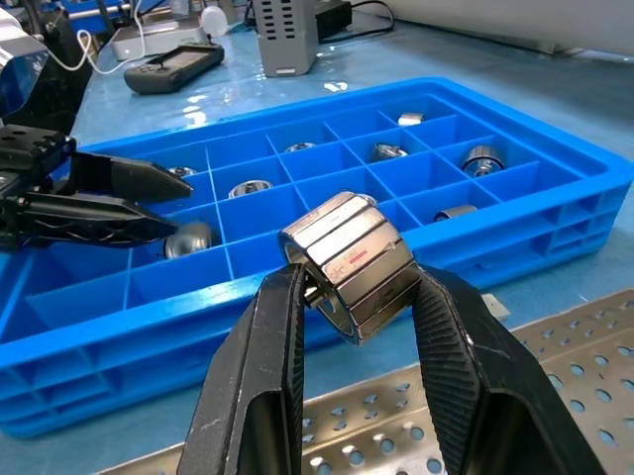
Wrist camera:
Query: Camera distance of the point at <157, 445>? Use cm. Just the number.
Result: 17.0
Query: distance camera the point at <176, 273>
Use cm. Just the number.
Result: 21.1
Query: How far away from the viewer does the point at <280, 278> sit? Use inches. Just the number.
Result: 3.5
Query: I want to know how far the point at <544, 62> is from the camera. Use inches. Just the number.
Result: 21.9
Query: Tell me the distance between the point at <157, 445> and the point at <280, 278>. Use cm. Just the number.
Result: 13.1
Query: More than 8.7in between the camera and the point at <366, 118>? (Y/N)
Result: Y
